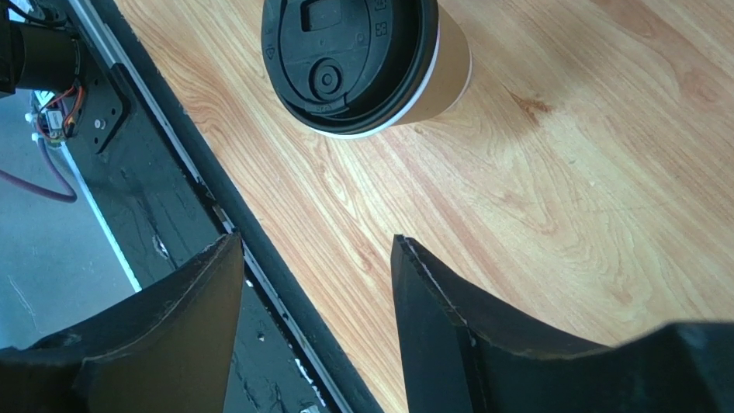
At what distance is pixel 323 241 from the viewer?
0.362 m

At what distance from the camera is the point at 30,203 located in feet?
1.817

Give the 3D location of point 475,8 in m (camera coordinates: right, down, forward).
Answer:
(0.063, -0.116, 0.296)

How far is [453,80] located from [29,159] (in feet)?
1.708

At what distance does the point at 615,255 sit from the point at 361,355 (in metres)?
0.175

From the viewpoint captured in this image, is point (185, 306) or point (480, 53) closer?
point (185, 306)

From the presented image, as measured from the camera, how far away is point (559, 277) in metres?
0.289

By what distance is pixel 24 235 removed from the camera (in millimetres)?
567

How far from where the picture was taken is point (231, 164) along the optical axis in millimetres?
400

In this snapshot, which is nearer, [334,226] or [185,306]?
[185,306]

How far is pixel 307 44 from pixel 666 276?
0.210m

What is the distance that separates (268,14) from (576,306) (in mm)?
223

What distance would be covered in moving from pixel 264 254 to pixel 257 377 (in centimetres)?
10.0

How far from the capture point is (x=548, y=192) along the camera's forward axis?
0.288 metres

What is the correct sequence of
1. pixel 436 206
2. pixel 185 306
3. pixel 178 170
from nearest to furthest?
pixel 185 306 < pixel 436 206 < pixel 178 170

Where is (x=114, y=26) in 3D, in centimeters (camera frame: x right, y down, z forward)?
(-24.7, -17.7, 46.0)

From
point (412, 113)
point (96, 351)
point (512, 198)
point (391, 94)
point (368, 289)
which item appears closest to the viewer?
point (96, 351)

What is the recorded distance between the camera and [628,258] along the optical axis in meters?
0.272

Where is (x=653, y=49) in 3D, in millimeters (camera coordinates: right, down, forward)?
(140, -78, 257)

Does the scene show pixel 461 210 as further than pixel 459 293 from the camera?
Yes

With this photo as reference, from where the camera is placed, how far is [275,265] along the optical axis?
39.4cm

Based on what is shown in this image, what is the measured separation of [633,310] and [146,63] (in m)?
0.426

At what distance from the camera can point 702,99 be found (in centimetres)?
25.1
